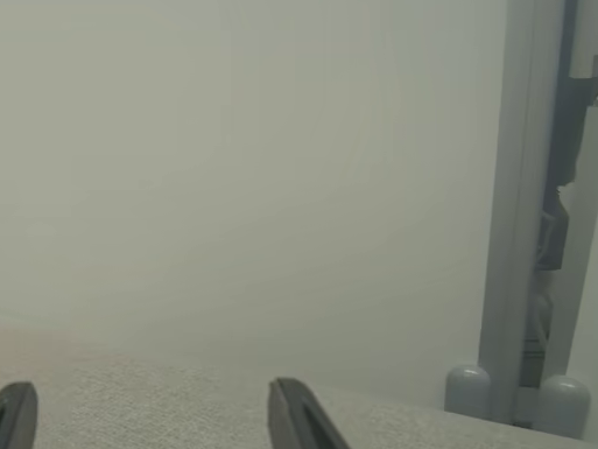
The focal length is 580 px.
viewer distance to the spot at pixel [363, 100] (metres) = 0.55
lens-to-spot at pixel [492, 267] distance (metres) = 0.55
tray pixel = No tray visible
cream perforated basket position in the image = Not in the image
